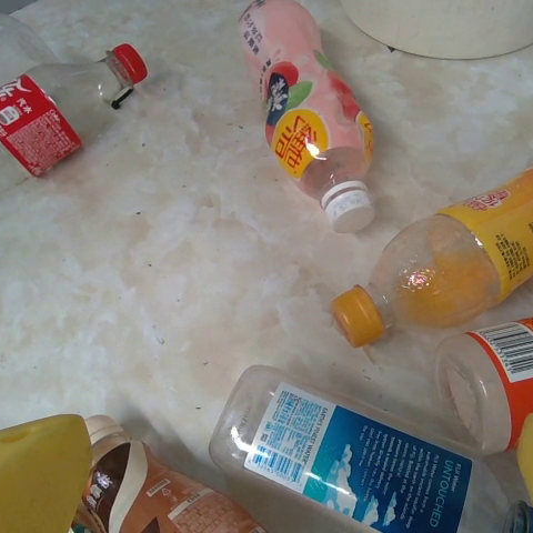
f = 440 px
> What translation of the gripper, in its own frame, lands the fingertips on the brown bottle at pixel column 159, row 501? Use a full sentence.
It's 6.4 cm to the left, 10.3 cm down and 6.0 cm forward.
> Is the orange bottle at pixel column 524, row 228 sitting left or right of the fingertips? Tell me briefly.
I'm going with right.
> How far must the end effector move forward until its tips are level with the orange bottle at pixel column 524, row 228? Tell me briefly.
That'd be 14.8 cm.
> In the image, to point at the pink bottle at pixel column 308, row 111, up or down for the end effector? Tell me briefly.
I'd say up.
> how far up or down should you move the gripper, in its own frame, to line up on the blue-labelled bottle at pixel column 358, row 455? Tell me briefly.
It's 7.8 cm down.
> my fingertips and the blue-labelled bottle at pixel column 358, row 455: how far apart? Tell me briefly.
Close to 10.3 cm.
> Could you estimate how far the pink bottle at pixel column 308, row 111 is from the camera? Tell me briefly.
Roughly 27.5 cm from the viewpoint.
